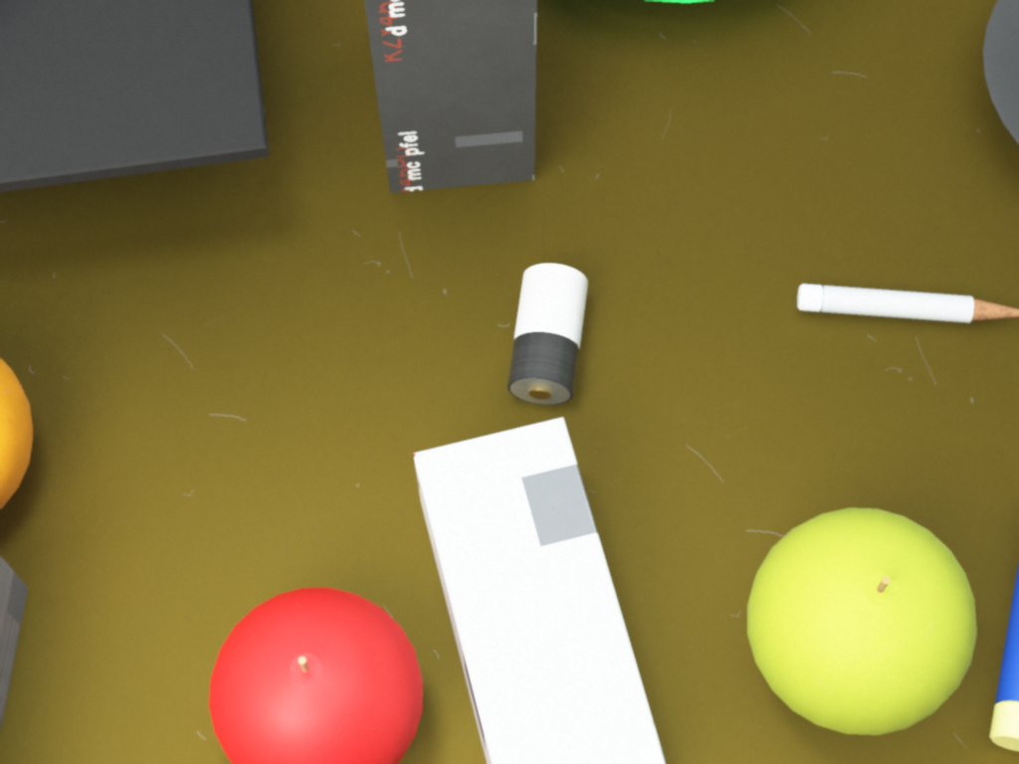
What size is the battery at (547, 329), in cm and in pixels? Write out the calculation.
Real size ≈ 5.5 cm
Endpoints: (538, 404), (556, 265)
Size in pixels = √((556 - 538)² + (404 - 265)²) = 140 px
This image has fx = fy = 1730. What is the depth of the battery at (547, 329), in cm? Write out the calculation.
Distance from the camera = focal length · real size / size in pixels = 1730 · 5.5 / 140 = 68.0 cm
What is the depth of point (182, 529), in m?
0.664
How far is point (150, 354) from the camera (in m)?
0.695
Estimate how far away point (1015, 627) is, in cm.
63.1
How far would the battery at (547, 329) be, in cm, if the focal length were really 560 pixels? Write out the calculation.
Distance from the camera = focal length · real size / size in pixels = 560 · 5.5 / 140 = 22.0 cm
